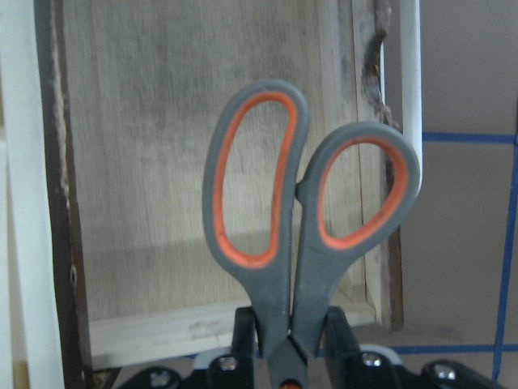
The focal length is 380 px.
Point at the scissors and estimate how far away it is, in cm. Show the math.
Pixel: (288, 332)
Edges: (203, 181), (348, 267)
Apparent size = sqrt((348 - 203)^2 + (267 - 181)^2) = 169 px
True size ≈ 6.3 cm
Distance from the camera = focal length * true size / apparent size = 380 * 6.3 / 169 = 14.2 cm
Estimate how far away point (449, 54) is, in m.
0.397
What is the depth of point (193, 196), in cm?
27.2
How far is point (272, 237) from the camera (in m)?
0.141
